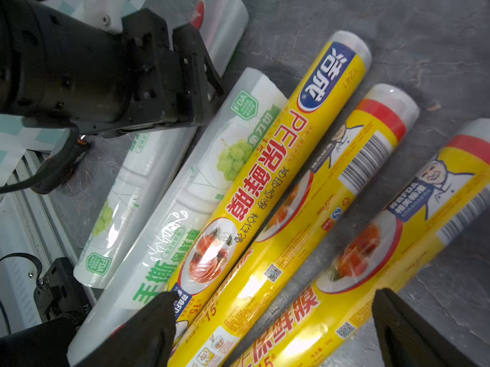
> Where's the green label at (97, 264) relative to the claw, left or right? Return JSON.
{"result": "left"}
> How far does the TCP still need to travel forward to reach the level of the green label at (97, 264) (centimeters)? Return JSON.
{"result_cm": 9.4}
